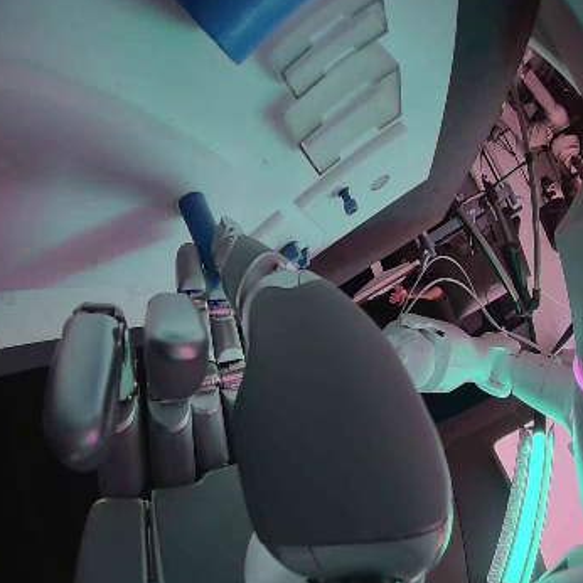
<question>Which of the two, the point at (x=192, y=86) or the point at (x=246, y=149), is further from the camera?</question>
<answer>the point at (x=246, y=149)</answer>
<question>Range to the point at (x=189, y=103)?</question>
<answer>0.086 m</answer>
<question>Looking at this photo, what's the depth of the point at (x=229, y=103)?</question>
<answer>0.098 m</answer>
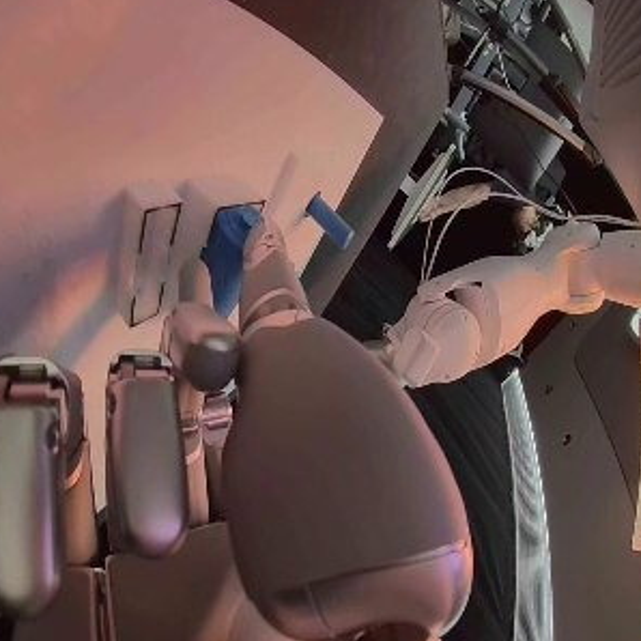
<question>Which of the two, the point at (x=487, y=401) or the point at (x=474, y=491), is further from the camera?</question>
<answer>the point at (x=487, y=401)</answer>
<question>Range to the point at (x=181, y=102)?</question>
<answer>0.086 m</answer>
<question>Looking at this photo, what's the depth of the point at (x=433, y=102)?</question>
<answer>0.449 m</answer>
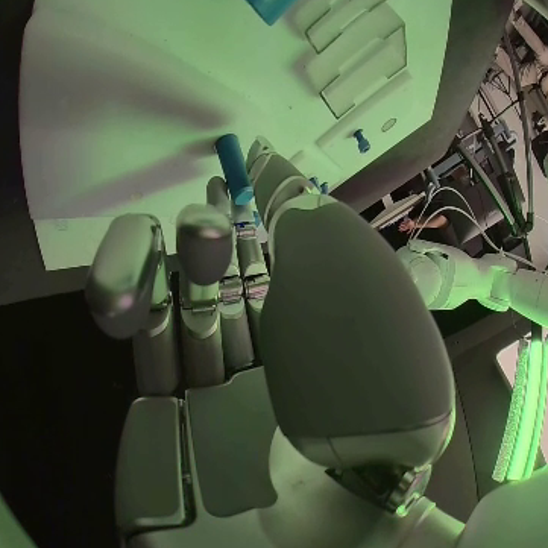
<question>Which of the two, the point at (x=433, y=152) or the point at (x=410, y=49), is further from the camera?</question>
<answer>the point at (x=433, y=152)</answer>
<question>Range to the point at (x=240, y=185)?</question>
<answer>0.112 m</answer>
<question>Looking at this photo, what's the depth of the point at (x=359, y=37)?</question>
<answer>0.077 m</answer>
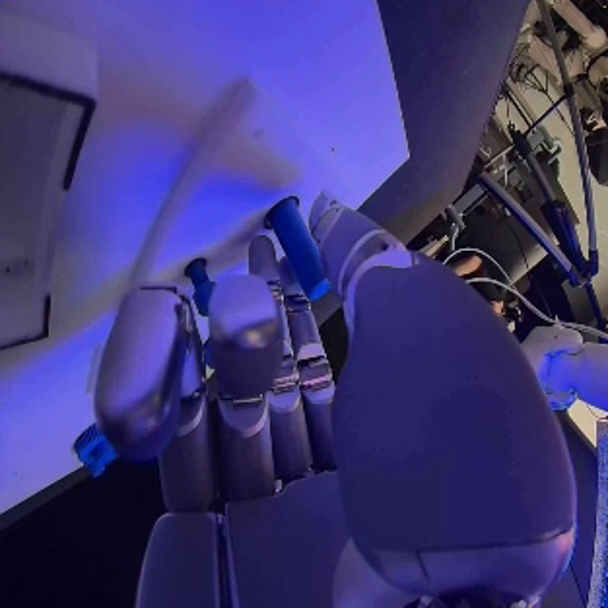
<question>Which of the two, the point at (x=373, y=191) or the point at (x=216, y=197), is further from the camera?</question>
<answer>the point at (x=373, y=191)</answer>
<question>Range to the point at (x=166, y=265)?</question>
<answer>0.111 m</answer>
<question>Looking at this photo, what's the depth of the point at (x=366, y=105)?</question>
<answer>0.116 m</answer>
